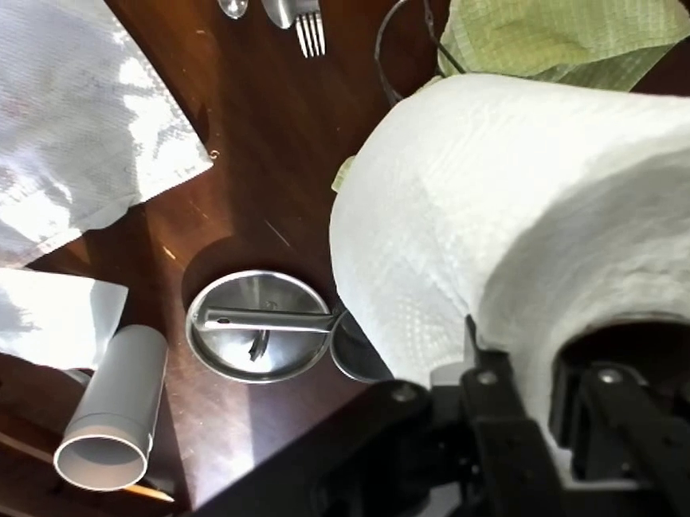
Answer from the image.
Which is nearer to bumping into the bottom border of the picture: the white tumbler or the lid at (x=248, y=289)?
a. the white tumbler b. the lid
a. the white tumbler
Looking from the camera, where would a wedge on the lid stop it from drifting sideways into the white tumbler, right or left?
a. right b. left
b. left
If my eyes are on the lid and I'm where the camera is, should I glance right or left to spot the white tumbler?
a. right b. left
b. left
